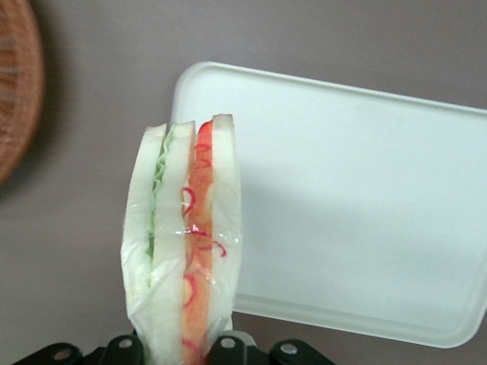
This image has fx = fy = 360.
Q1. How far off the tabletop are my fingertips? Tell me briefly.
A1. The drop is 23.8 cm.

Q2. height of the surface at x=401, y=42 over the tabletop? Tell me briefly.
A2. Its height is 0.0 cm.

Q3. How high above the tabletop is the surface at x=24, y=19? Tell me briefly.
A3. Its height is 6.0 cm.

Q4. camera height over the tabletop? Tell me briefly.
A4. It's 38.3 cm up.

